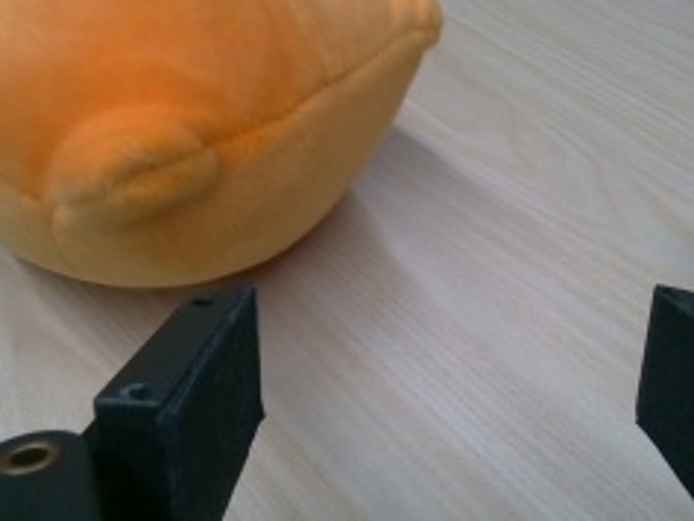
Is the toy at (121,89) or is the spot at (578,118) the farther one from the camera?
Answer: The spot at (578,118).
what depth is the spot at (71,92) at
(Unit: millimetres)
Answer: 129 millimetres.
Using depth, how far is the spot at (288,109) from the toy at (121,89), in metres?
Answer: 0.034 metres.
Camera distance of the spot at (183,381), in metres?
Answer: 0.073 metres.
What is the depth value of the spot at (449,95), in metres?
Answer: 0.256 metres.
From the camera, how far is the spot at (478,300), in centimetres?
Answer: 18.8 centimetres.
